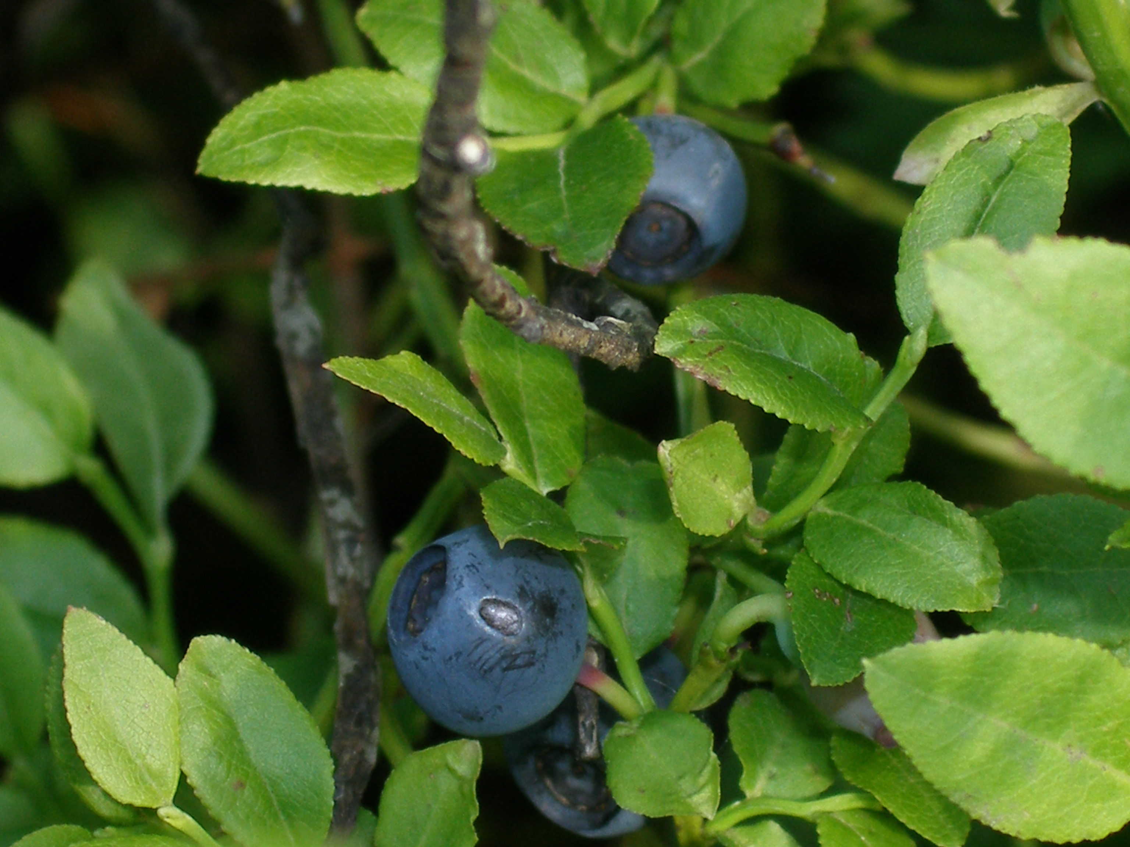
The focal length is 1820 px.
[request] How far does the green leaf @ column 137, row 385 lie from the point of view of this shot? Reply in plain English.
[reply] It's 8.7 cm away.
[request] How far away does the blueberry @ column 486, row 631 sit from the point where this was shot? Reply in plain English.
[reply] 6.3 cm.
[request] Estimate how far the blueberry @ column 486, row 631 lies from the green leaf @ column 137, row 385 in the physical scene. Reply in plain English.
[reply] They're about 3.1 cm apart.
[request] Please tell me the depth of the point at column 1069, row 559 as seen from the camera. Reply in plain English.
[reply] 6.3 cm.
[request] I'd like to know the distance between the point at column 349, row 557 and the point at column 1027, row 310. Reply in plain English.
[reply] 3.0 cm
[request] How far does the camera sit from the point at column 349, row 557? Reply in plain English.
[reply] Roughly 7.2 cm from the viewpoint.
[request] Quick one: depth of the point at column 972, row 687? Reply in plain English.
[reply] It's 5.8 cm away.
